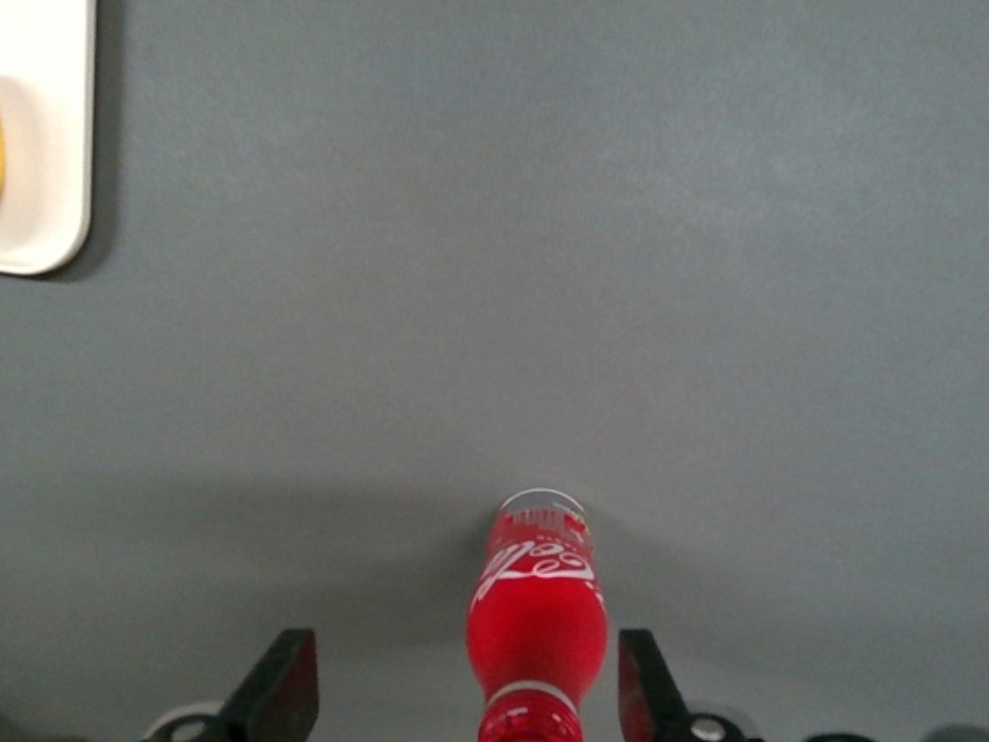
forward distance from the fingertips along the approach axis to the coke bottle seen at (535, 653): 1.6 inches
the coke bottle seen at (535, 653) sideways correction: 0.8 inches right
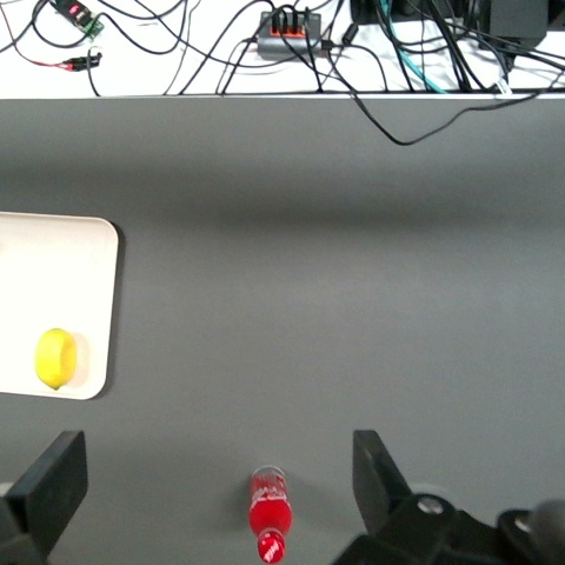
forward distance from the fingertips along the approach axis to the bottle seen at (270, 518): 12.1 inches
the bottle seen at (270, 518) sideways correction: 1.5 inches right
